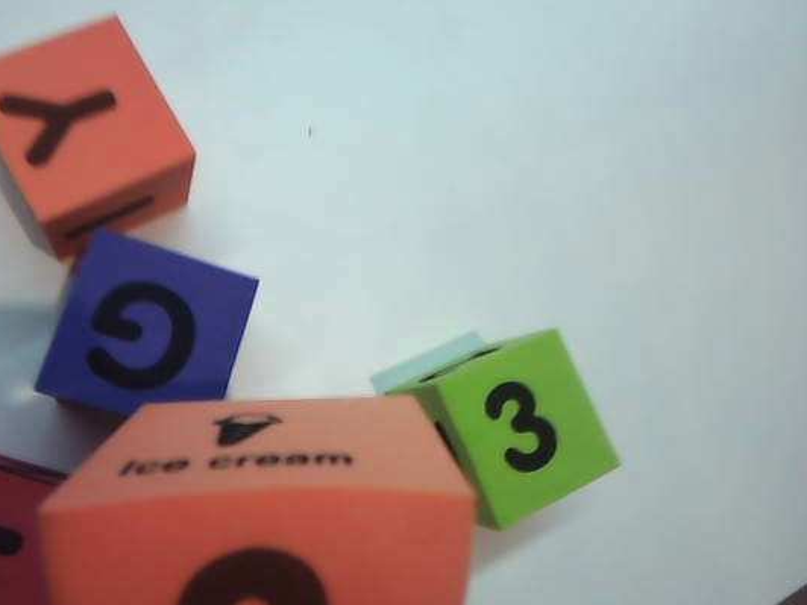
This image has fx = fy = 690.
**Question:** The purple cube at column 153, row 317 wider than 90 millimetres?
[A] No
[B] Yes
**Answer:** A

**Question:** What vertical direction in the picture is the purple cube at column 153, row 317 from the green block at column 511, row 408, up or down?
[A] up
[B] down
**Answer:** A

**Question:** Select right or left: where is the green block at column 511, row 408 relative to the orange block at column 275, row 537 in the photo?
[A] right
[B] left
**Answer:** A

